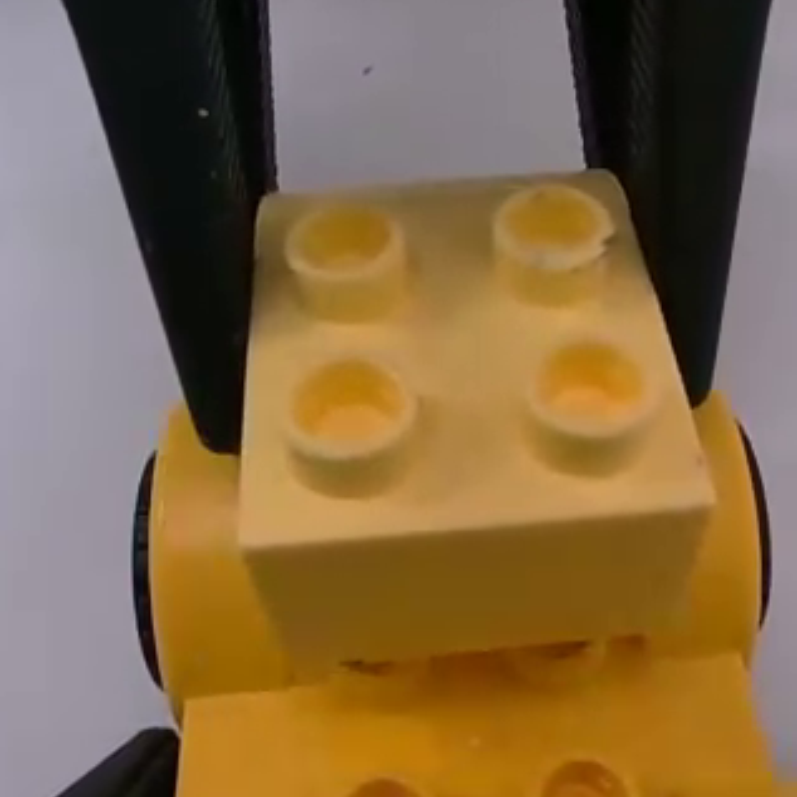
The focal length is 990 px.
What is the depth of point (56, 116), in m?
0.186
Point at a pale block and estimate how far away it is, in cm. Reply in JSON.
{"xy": [468, 536], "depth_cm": 6.9}
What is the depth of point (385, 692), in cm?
8.8
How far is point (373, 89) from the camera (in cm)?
18.9
